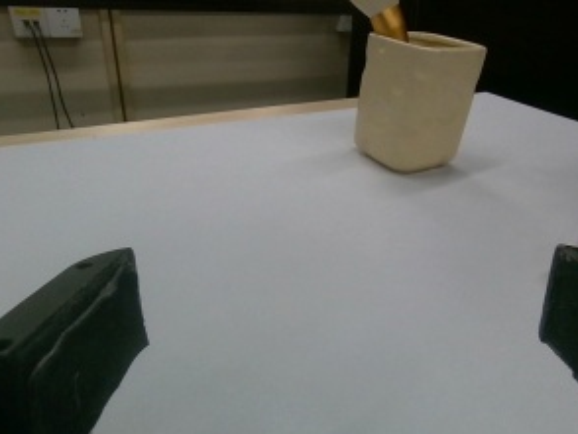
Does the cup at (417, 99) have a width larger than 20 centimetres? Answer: No.
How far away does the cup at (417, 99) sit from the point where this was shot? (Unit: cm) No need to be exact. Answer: I'd estimate 35 centimetres.
